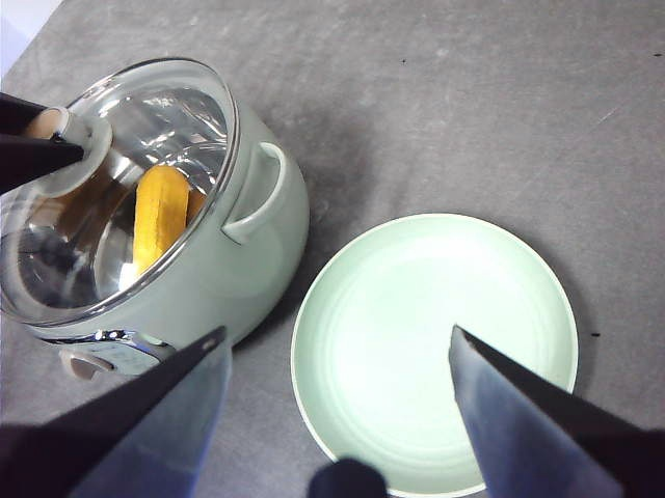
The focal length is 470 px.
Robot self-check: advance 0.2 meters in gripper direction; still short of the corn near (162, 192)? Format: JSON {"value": true}
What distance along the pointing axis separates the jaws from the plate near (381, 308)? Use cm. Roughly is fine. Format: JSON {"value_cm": 22}
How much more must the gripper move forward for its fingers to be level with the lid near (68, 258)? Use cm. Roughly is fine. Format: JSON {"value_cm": 29}
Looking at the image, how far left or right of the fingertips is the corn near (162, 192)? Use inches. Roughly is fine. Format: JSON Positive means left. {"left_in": 6}
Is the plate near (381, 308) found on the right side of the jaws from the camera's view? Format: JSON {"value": true}
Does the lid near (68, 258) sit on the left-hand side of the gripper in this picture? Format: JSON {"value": true}
